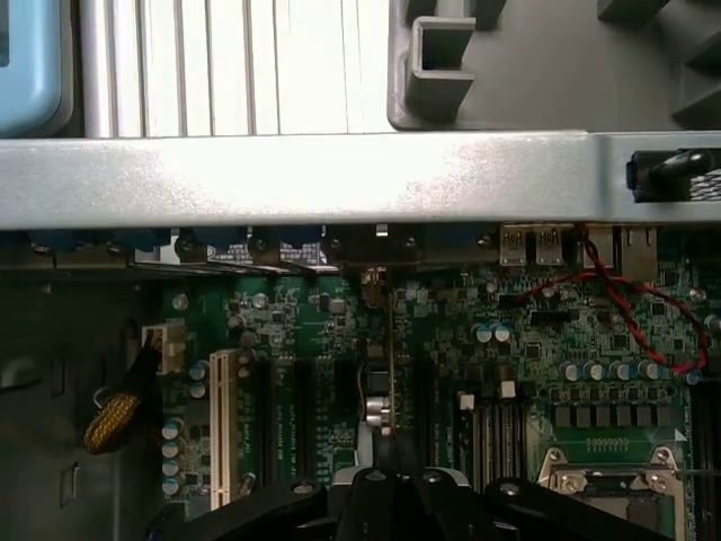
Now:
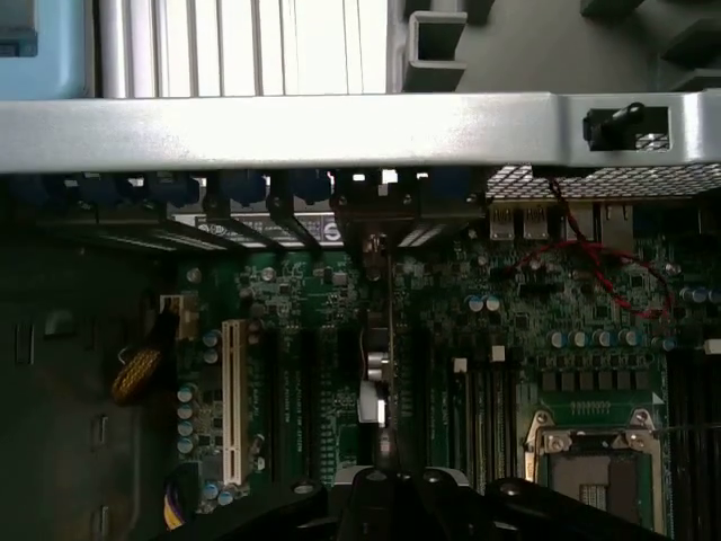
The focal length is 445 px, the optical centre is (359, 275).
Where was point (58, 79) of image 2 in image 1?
[31, 92]
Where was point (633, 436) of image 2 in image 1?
[654, 477]
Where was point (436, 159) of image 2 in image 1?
[448, 215]
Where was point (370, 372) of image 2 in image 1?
[368, 417]
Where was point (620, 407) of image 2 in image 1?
[639, 444]
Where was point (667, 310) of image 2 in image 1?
[691, 340]
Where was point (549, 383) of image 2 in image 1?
[562, 418]
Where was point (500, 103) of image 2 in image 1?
[527, 145]
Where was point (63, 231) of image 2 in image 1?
[20, 273]
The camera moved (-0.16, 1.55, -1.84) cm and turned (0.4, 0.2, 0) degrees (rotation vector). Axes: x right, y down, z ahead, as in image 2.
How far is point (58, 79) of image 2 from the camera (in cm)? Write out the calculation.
In image 1: (31, 92)
Lens distortion: small
Without the rotation = (31, 92) rotated by (-0.4, -0.2, 0) degrees = (30, 95)
Disparity in x = 30 - 58 = -28 px
Pixels from centre = 30 - 359 = -329 px
Depth = (focal length * move right - pixels from centre * move ahead) / disparity = (445 * (-0.16) - (-329) * (-1.84)) / (-28) = (-71.2 - 605.36) / (-28) = -676.56 / (-28) = 24.2 cm
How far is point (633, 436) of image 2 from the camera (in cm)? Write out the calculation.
In image 1: (654, 477)
Lens distortion: small
Without the rotation = (654, 477) rotated by (-0.4, -0.2, 0) degrees = (653, 480)
Disparity in y = 480 - 436 = 44 px
Pixels from centre = 480 - 275 = 205 px
Depth = (focal length * move down - pixels from centre * move ahead) / disparity = (445 * 1.55 - 205 * (-1.84)) / 44 = (689.75 - (-377.2)) / 44 = 1066.95 / 44 = 24.2 cm
